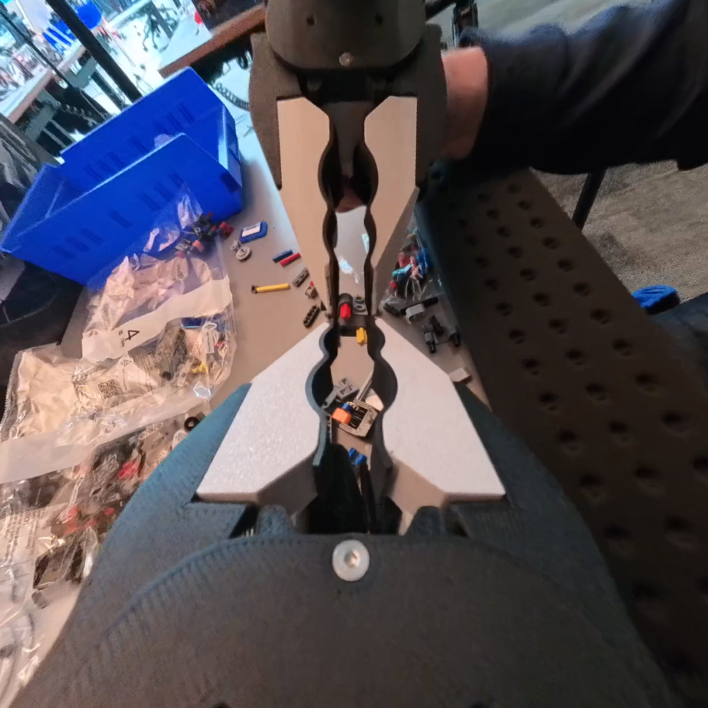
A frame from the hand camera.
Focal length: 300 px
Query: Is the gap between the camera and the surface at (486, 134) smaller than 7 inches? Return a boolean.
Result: False
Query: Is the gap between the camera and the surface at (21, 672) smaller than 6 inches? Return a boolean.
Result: False
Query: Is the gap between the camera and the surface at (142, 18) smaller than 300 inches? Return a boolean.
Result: True
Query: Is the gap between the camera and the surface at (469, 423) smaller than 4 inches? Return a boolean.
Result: True
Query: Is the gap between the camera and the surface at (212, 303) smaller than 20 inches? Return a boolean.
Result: True
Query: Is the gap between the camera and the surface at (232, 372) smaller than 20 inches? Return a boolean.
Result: True
